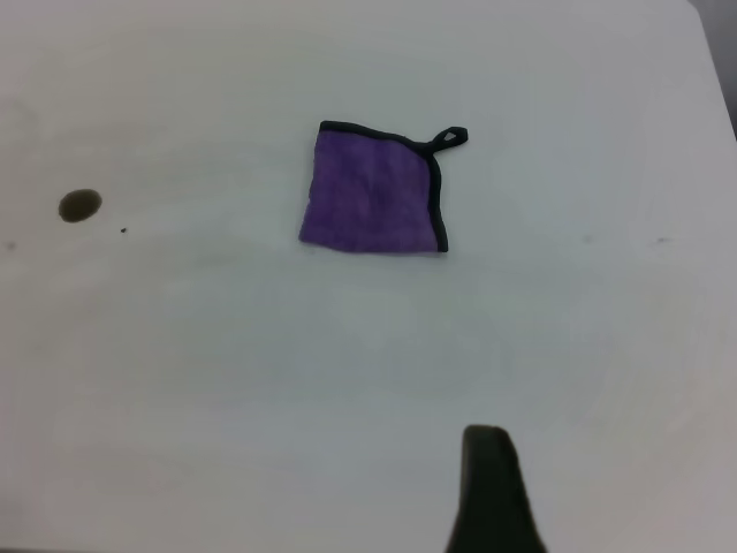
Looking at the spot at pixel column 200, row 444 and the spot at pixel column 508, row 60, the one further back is the spot at pixel column 508, row 60.
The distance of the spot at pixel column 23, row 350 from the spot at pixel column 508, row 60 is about 47.7 cm.
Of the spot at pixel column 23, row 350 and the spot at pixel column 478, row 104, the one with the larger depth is the spot at pixel column 478, row 104.
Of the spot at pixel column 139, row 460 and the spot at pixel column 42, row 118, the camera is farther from the spot at pixel column 42, row 118.
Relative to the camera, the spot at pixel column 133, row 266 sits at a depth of 53.6 cm.
